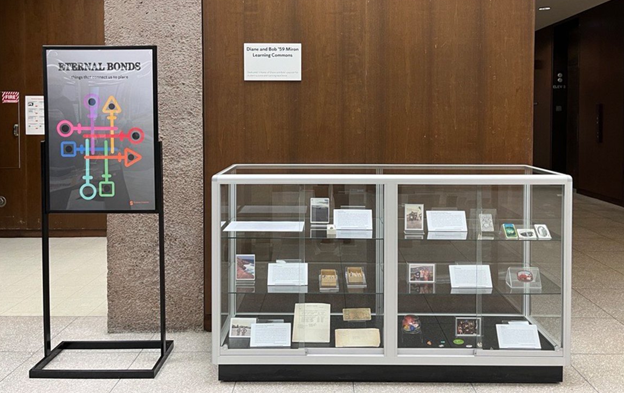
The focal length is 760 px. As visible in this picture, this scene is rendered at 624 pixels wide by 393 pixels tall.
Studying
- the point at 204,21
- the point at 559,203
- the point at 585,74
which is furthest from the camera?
the point at 585,74

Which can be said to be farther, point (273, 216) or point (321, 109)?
point (321, 109)

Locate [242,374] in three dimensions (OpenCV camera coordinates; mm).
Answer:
(-341, 873, 3733)

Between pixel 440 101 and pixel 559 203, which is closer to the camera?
pixel 559 203

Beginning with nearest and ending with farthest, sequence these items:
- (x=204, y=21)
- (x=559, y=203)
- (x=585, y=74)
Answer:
(x=559, y=203), (x=204, y=21), (x=585, y=74)

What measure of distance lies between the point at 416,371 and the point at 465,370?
24 centimetres

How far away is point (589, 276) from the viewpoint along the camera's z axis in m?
6.24

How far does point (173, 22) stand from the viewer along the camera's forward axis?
443cm

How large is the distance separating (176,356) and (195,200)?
929 mm

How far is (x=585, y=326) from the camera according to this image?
474cm

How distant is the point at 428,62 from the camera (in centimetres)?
446

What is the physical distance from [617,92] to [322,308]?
9.48 m

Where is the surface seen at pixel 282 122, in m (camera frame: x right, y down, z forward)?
(-0.18, -0.44, 4.52)

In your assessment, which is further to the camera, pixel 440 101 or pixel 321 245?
pixel 440 101

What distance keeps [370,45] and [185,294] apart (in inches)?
72.7

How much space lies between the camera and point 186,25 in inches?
175

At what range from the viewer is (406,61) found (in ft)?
14.6

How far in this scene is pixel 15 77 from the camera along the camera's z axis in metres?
8.46

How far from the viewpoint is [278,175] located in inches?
145

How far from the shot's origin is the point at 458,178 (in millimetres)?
3644

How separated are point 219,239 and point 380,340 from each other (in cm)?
94

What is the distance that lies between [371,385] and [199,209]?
59.8 inches

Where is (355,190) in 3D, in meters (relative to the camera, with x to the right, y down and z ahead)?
(0.21, -0.03, 3.69)
